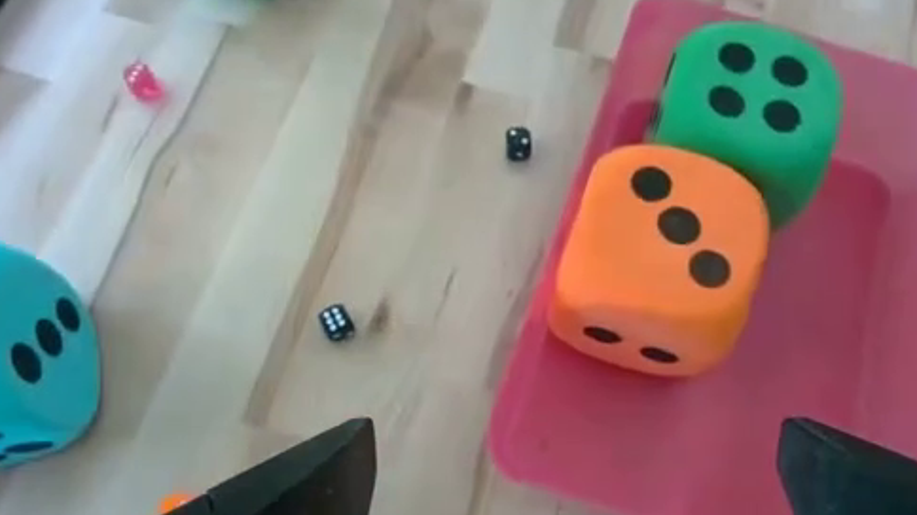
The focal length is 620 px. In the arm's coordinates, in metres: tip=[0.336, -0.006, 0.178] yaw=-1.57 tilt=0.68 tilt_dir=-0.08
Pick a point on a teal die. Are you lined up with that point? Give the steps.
Teal die: pixel (4, 328)
Where the gripper would land if lowered straight down: (522, 504)
Gap right in the image: about -0.207 m
Gap up in the image: about 0.061 m
Image right, in the arm's axes = (cos(yaw), sin(yaw)) = (cos(-1.57), sin(-1.57)) = (0.001, -1.000)
Image up, in the arm's axes = (-sin(yaw), cos(yaw)) = (1.000, 0.001)
Move = gap right * image right + gap up * image up = -0.207 * (0.001, -1.000) + 0.061 * (1.000, 0.001) = (0.061, 0.207) m
New position = tip + move = (0.336, -0.006) + (0.061, 0.207) = (0.397, 0.201) m
Distance to move = sqrt(0.061^2 + 0.207^2) = 0.216 m
Lined up (within 0.02 m)? 0.216 >= 0.02, so no
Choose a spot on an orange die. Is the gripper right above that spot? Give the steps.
Orange die: pixel (665, 248)
Where the gripper would land if lowered straight down: (522, 504)
Gap right in the image: about 0.053 m
Gap up in the image: about 0.095 m
Image right, in the arm's axes = (cos(yaw), sin(yaw)) = (cos(-1.57), sin(-1.57)) = (0.001, -1.000)
Image up, in the arm's axes = (-sin(yaw), cos(yaw)) = (1.000, 0.001)
Move = gap right * image right + gap up * image up = 0.053 * (0.001, -1.000) + 0.095 * (1.000, 0.001) = (0.095, -0.053) m
New position = tip + move = (0.336, -0.006) + (0.095, -0.053) = (0.431, -0.059) m
Distance to move = sqrt(0.095^2 + (-0.053)^2) = 0.109 m
Lined up (within 0.02 m)? 0.109 >= 0.02, so no
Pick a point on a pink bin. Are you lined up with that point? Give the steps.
Pink bin: pixel (648, 447)
Where the gripper would land if lowered straight down: (522, 504)
Gap right in the image: about 0.063 m
Gap up in the image: about 0.027 m
Image right, in the arm's axes = (cos(yaw), sin(yaw)) = (cos(-1.57), sin(-1.57)) = (0.001, -1.000)
Image up, in the arm's axes = (-sin(yaw), cos(yaw)) = (1.000, 0.001)
Move = gap right * image right + gap up * image up = 0.063 * (0.001, -1.000) + 0.027 * (1.000, 0.001) = (0.027, -0.063) m
New position = tip + move = (0.336, -0.006) + (0.027, -0.063) = (0.363, -0.069) m
Distance to move = sqrt(0.027^2 + (-0.063)^2) = 0.069 m
Lined up (within 0.02 m)? 0.069 >= 0.02, so no
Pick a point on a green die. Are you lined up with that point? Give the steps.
Green die: pixel (751, 99)
Where the gripper would land if lowered straight down: (522, 504)
Gap right in the image: about 0.099 m
Gap up in the image: about 0.171 m
Image right, in the arm's axes = (cos(yaw), sin(yaw)) = (cos(-1.57), sin(-1.57)) = (0.001, -1.000)
Image up, in the arm's axes = (-sin(yaw), cos(yaw)) = (1.000, 0.001)
Move = gap right * image right + gap up * image up = 0.099 * (0.001, -1.000) + 0.171 * (1.000, 0.001) = (0.171, -0.099) m
New position = tip + move = (0.336, -0.006) + (0.171, -0.099) = (0.507, -0.105) m
Distance to move = sqrt(0.171^2 + (-0.099)^2) = 0.198 m
Lined up (within 0.02 m)? 0.198 >= 0.02, so no
